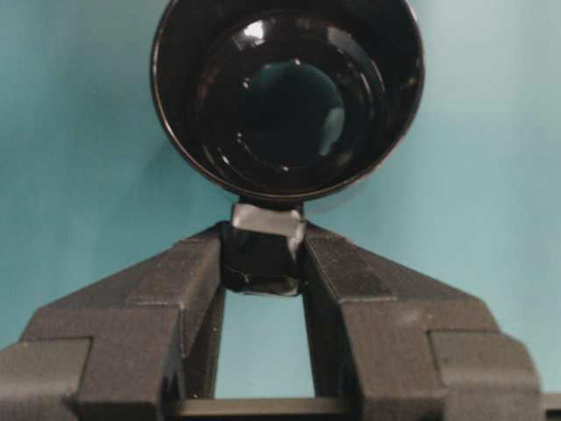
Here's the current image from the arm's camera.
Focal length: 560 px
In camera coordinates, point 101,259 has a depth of 209 millimetres.
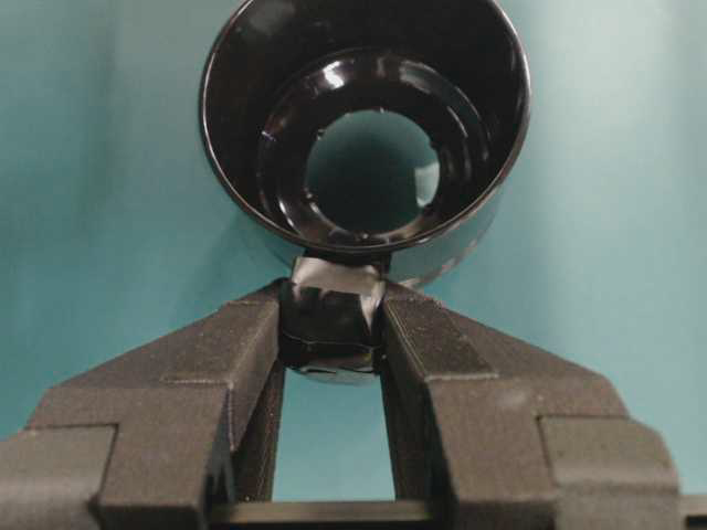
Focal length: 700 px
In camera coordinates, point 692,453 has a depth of 202 millimetres.
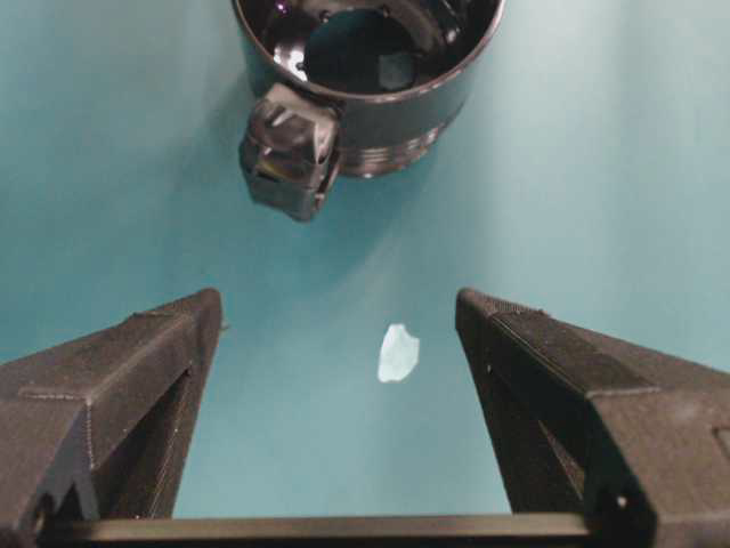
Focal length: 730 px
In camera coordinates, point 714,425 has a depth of 91 millimetres.
